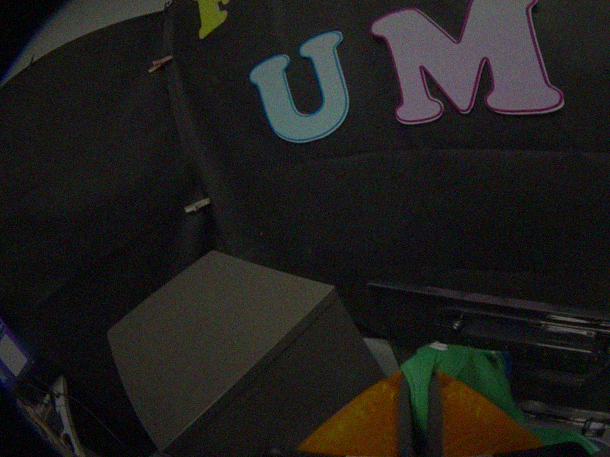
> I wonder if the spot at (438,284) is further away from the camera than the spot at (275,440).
yes
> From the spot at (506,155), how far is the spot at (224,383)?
25.3in
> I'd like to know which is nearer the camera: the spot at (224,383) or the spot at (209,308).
the spot at (224,383)
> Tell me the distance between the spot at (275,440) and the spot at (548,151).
27.3in
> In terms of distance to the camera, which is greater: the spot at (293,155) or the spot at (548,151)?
the spot at (293,155)
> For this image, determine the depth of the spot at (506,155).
20.4in
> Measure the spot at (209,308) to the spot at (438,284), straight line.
26.3in
